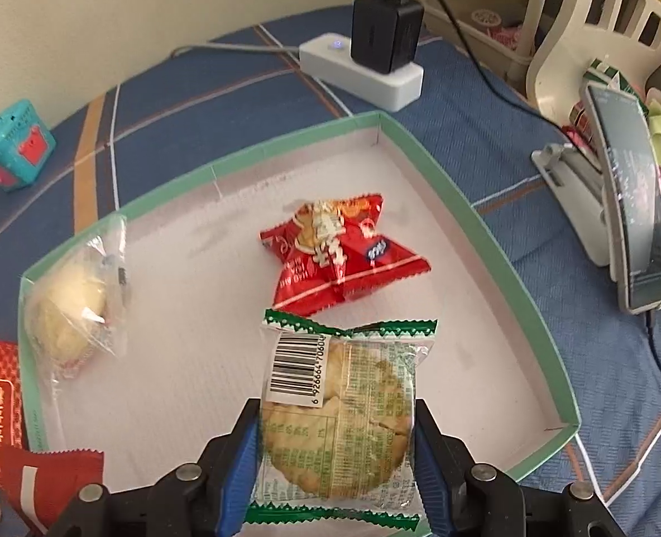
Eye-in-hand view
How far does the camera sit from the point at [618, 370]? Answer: 160 millimeters
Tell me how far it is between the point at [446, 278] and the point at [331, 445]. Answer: 129 millimeters
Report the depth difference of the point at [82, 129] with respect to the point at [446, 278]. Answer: 109 millimeters
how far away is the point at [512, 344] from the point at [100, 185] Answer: 333 millimeters
